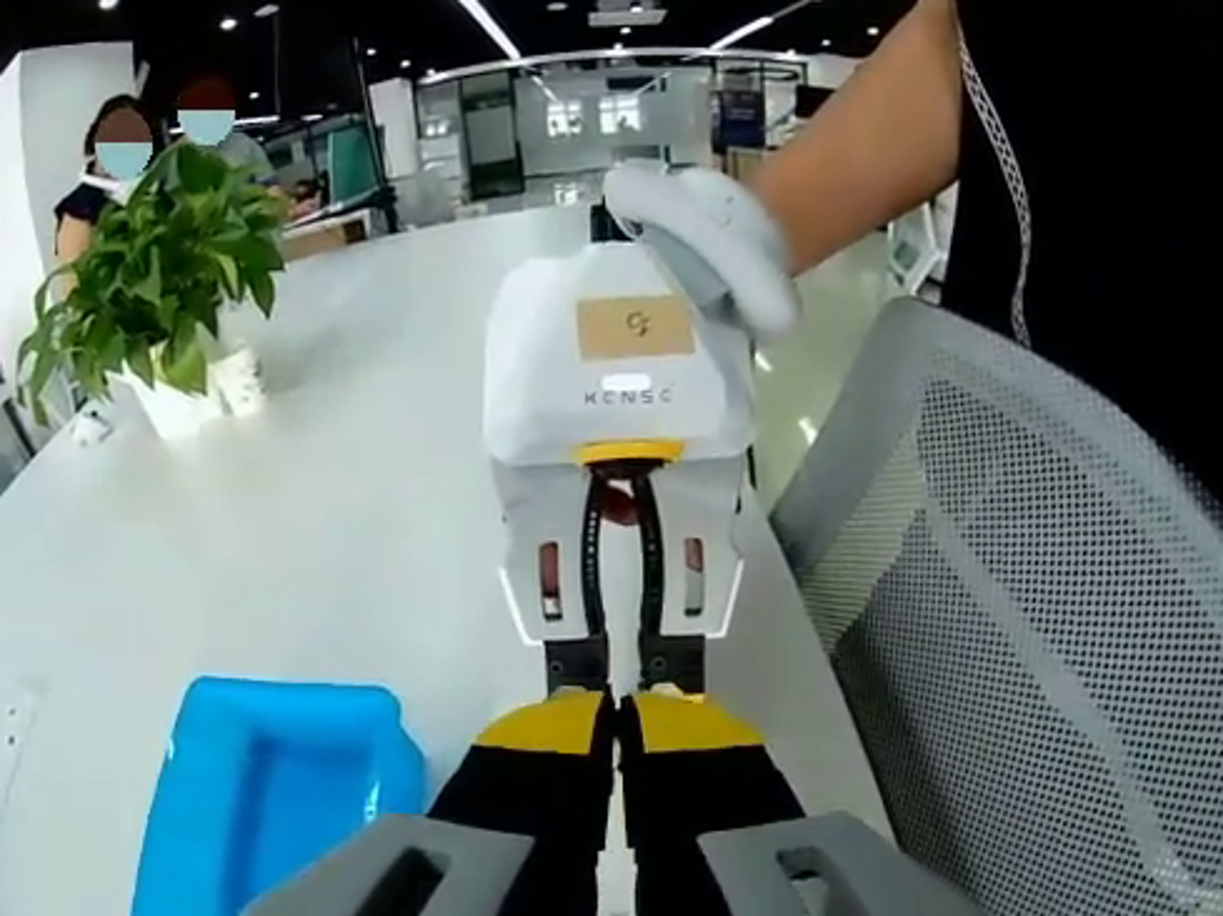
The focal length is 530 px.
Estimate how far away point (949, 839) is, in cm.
15.5
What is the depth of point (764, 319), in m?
0.12
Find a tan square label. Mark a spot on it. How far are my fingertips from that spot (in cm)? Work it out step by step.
Where the fingertips would meet: at (628, 701), depth ≈ 11.6 cm
Tan square label: at (649, 326), depth ≈ 11.1 cm
Forward = object depth − fingertip depth = 11.1 − 11.6 = -0.5 cm
Right of the fingertips ≈ 0.4 cm
Down from the fingertips ≈ -8.6 cm
Total distance = √(forward² + right² + down²) = √((-0.5)² + 0.4² + (-8.6)²) = 8.6 cm
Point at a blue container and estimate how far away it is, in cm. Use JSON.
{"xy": [278, 767], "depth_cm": 19.1}
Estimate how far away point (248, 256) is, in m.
0.44
